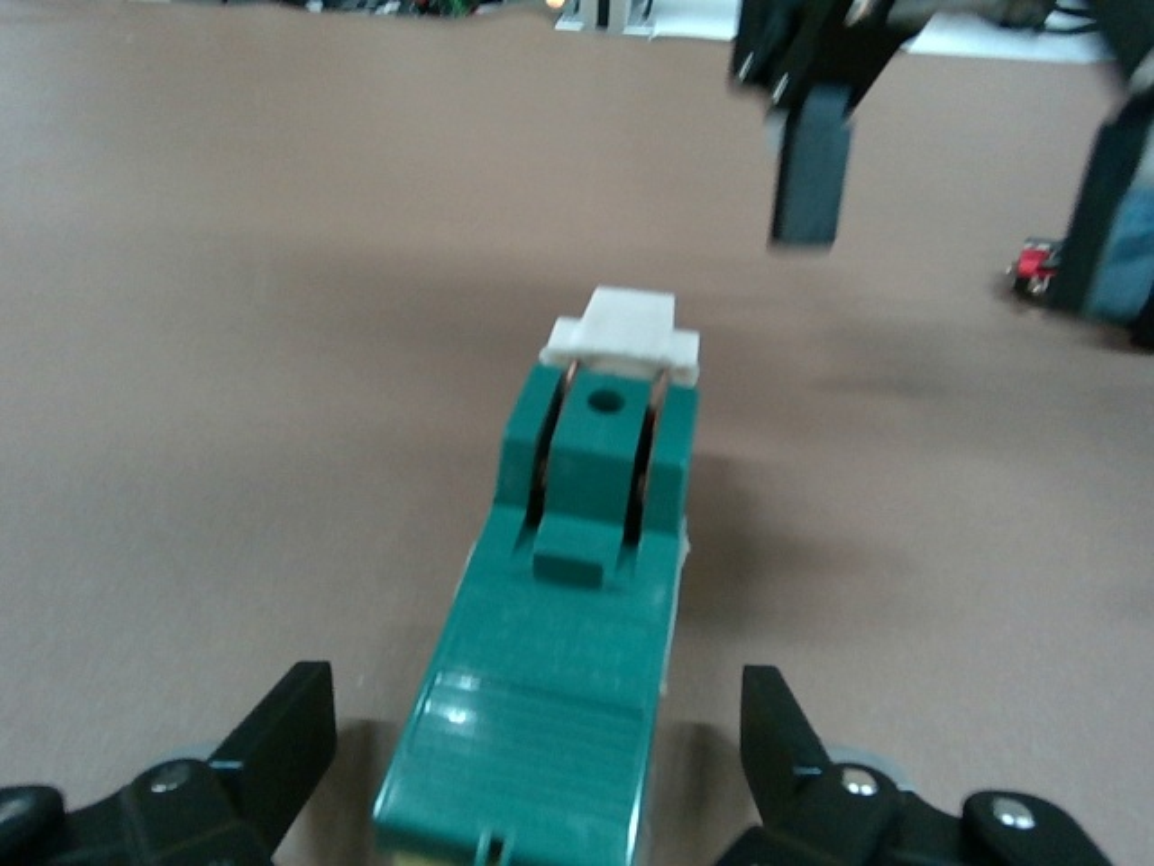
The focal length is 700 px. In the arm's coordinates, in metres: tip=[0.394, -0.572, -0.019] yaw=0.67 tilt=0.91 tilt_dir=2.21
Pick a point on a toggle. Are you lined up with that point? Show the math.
Toggle: at (626, 332)
Where the gripper would land if lowered straight down: (538, 705)
Gap right in the picture ~ 0.020 m
Gap up in the picture ~ 0.072 m
Picture right, in the arm's axes = (cos(yaw), sin(yaw)) = (cos(0.67), sin(0.67)) = (0.784, 0.621)
Picture up, in the arm's axes = (-sin(yaw), cos(yaw)) = (-0.621, 0.784)
Move = gap right * picture right + gap up * picture up = 0.020 * (0.784, 0.621) + 0.072 * (-0.621, 0.784) = (-0.029, 0.069) m
Target = tip + move = (0.394, -0.572) + (-0.029, 0.069) = (0.365, -0.503) m
Length of the move = sqrt((-0.029)**2 + 0.069**2) = 0.075 m
Lined up (within 0.02 m)? 0.075 >= 0.02, so no
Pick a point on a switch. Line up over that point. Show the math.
Switch: at (568, 616)
Where the gripper would land if lowered straight down: (538, 705)
Gap right in the picture ~ 0.007 m
Gap up in the picture ~ -0.001 m
Picture right, in the arm's axes = (cos(yaw), sin(yaw)) = (cos(0.67), sin(0.67)) = (0.784, 0.621)
Picture up, in the arm's axes = (-sin(yaw), cos(yaw)) = (-0.621, 0.784)
Move = gap right * picture right + gap up * picture up = 0.007 * (0.784, 0.621) + (-0.001) * (-0.621, 0.784) = (0.006, 0.004) m
Target = tip + move = (0.394, -0.572) + (0.006, 0.004) = (0.400, -0.568) m
Length of the move = sqrt(0.006**2 + 0.004**2) = 0.007 m
Already lined up (within 0.02 m)? 0.007 < 0.02, so yes
